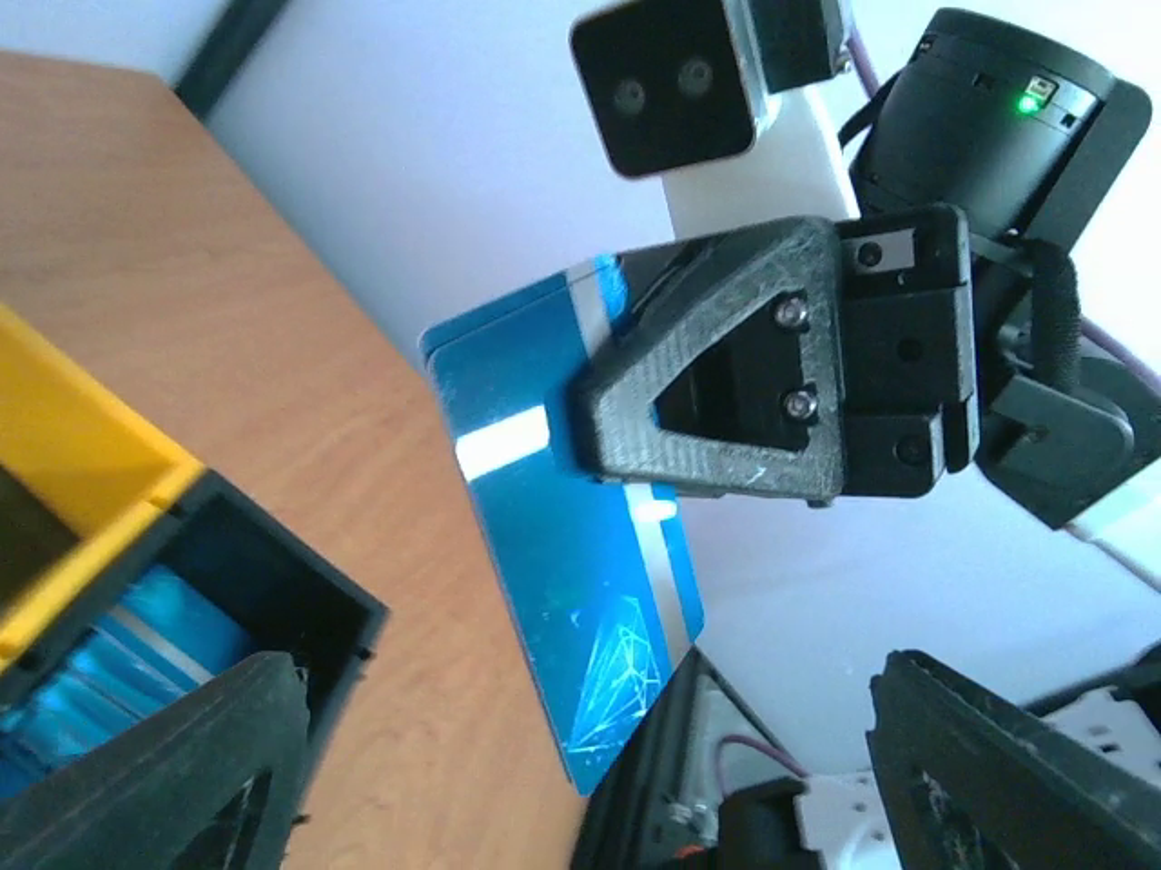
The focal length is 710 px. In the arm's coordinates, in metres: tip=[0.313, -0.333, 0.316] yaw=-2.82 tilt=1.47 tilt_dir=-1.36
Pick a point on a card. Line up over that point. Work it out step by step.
Card: at (561, 544)
Going straight down, the gripper lands: below the image
Gap right in the image: about -0.004 m
Gap up in the image: about 0.030 m
Image right, in the arm's axes = (cos(yaw), sin(yaw)) = (cos(-2.82), sin(-2.82)) = (-0.949, -0.316)
Image up, in the arm's axes = (-sin(yaw), cos(yaw)) = (0.316, -0.949)
Move = gap right * image right + gap up * image up = -0.004 * (-0.949, -0.316) + 0.030 * (0.316, -0.949) = (0.013, -0.027) m
Goal = tip + move = (0.313, -0.333) + (0.013, -0.027) = (0.326, -0.360) m
Length of the move = sqrt(0.013^2 + (-0.027)^2) = 0.030 m
Lined up before moving (within 0.02 m)? 0.030 >= 0.02, so no
